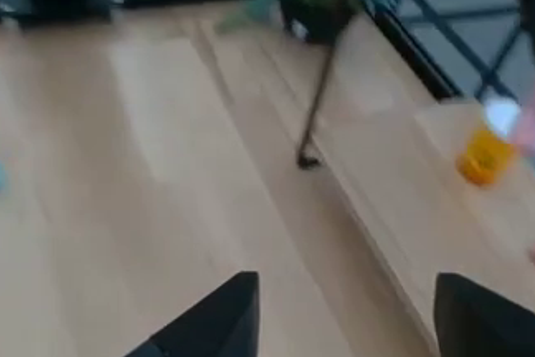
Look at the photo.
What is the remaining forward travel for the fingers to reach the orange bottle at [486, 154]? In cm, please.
35.1cm along the approach axis.

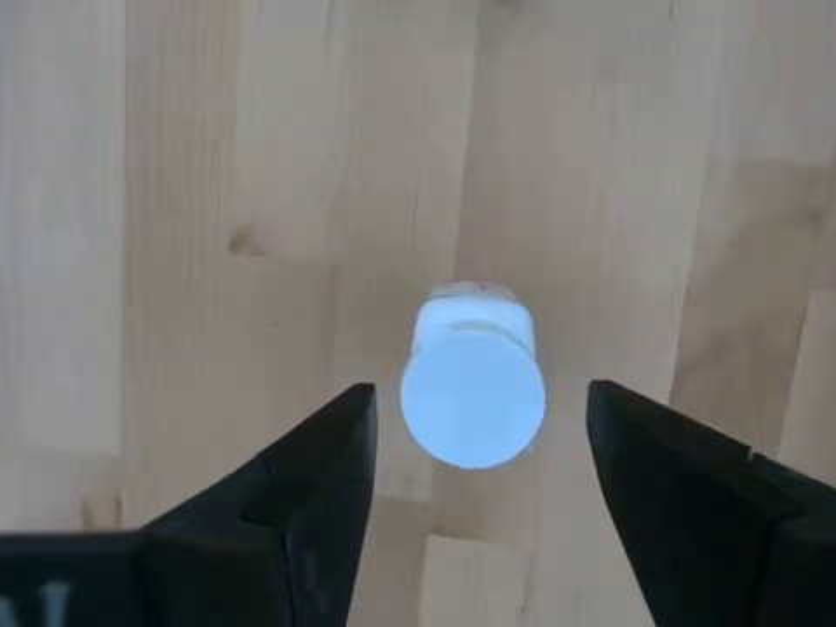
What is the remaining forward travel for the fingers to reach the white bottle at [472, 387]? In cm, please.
4.0cm along the approach axis.

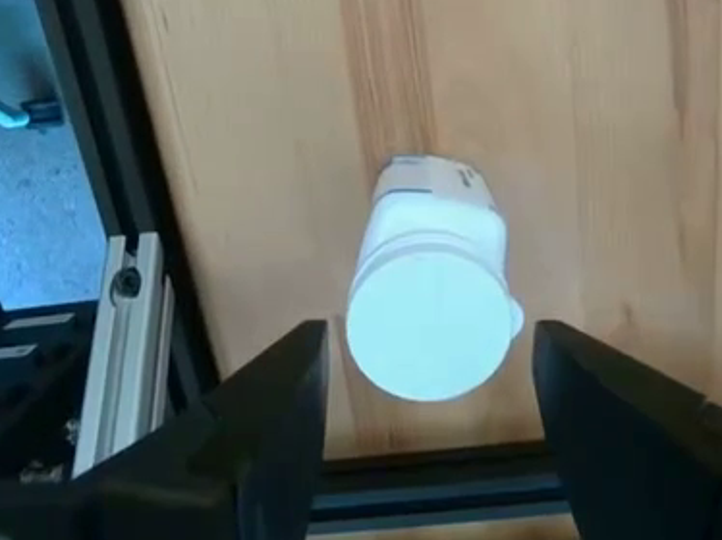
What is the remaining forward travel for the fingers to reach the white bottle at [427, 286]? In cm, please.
3.3cm along the approach axis.

